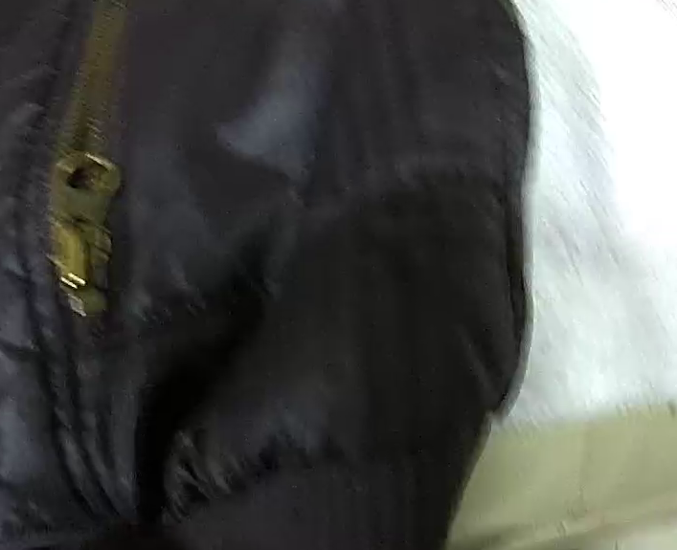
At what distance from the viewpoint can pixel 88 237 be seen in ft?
0.336

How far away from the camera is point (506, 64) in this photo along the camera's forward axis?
9.2cm

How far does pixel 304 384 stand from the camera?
8.1cm

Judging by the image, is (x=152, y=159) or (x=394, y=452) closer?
(x=394, y=452)

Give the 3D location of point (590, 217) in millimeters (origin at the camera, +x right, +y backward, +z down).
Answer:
(46, -101, -12)

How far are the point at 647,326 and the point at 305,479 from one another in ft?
0.220

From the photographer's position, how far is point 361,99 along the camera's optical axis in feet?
0.313

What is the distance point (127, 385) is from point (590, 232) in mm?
87

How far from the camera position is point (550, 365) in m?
0.099

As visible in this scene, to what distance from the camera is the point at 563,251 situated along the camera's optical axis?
0.101 metres

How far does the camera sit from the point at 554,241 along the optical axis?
3.99 inches

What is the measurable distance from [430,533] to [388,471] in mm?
10

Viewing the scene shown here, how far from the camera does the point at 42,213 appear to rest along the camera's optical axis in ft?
0.350

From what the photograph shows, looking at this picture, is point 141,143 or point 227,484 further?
point 141,143

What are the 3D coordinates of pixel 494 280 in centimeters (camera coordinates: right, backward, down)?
(2.1, -7.8, 0.0)

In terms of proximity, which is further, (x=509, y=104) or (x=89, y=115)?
(x=89, y=115)

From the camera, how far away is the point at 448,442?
0.250ft

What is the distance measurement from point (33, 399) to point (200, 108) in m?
0.064

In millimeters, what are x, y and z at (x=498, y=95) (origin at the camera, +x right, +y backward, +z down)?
(26, -87, -29)

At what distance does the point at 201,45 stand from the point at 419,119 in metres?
0.053
